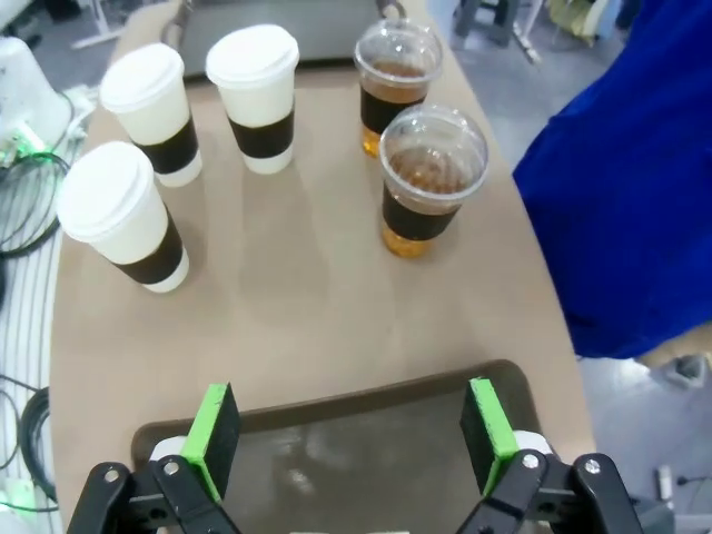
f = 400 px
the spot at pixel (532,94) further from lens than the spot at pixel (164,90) Yes.
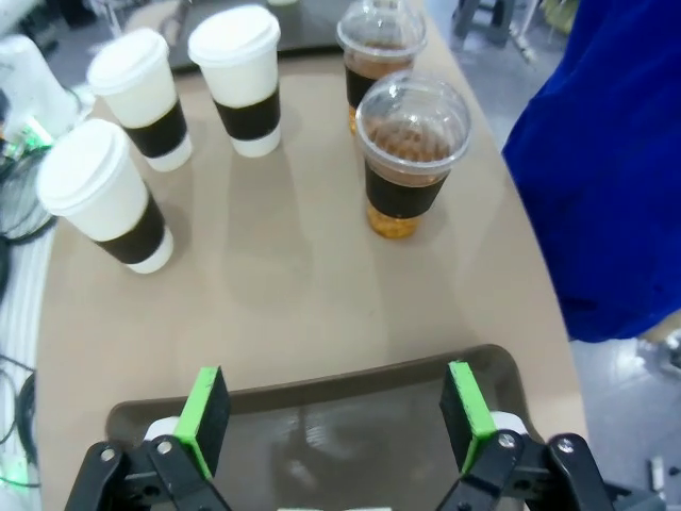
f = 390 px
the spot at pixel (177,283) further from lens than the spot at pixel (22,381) No.
